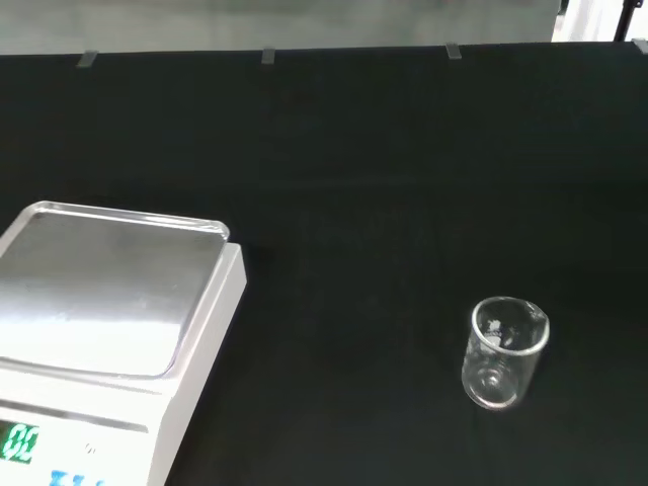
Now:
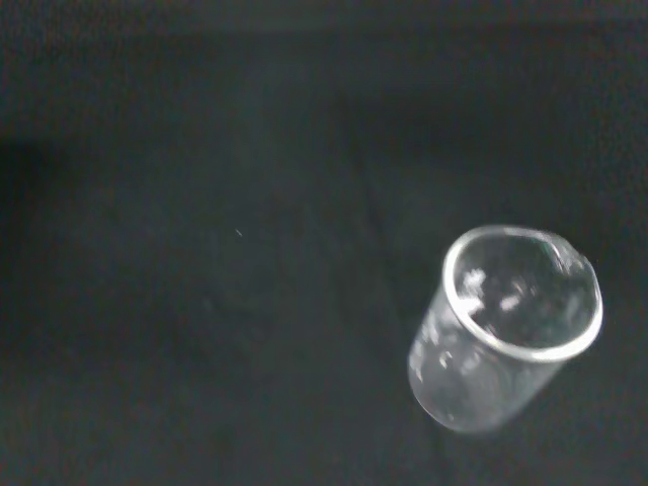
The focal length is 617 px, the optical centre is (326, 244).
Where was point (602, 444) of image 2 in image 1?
[569, 422]
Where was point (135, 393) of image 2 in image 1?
[319, 375]
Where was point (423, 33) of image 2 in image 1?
[488, 190]
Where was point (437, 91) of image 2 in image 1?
[493, 226]
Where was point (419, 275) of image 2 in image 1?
hidden
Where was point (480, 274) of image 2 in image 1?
[498, 322]
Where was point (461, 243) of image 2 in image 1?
[483, 304]
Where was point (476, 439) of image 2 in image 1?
[496, 413]
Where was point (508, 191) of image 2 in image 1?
[532, 286]
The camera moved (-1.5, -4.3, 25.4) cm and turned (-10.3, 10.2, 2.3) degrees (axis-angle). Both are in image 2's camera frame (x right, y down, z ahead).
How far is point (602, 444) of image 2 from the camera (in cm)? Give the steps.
Same point in image 1: (569, 422)
Lens distortion: small
Without the rotation = (569, 422) rotated by (10.3, -10.2, -2.3) degrees = (448, 294)
Parallax in x = 448 - 602 = -154 px
Pixels from centre = 448 - 326 = 122 px
Depth = (focal length * move right - pixels from centre * move ahead) / parallax = (617 * (-1.5) - 122 * 25.4) / (-154) = (-925.5 - 3098.8) / (-154) = -4024.3 / (-154) = 26.1 cm
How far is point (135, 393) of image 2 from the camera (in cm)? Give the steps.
Same point in image 1: (319, 375)
Lens distortion: small
Without the rotation = (319, 375) rotated by (10.3, -10.2, -2.3) degrees = (212, 266)
Parallax in y = 266 - 393 = -127 px
Pixels from centre = 266 - 244 = 22 px
Depth = (focal length * move down - pixels from centre * move ahead) / parallax = (617 * (-4.3) - 22 * 25.4) / (-127) = (-2653.1 - 558.8) / (-127) = -3211.9 / (-127) = 25.3 cm
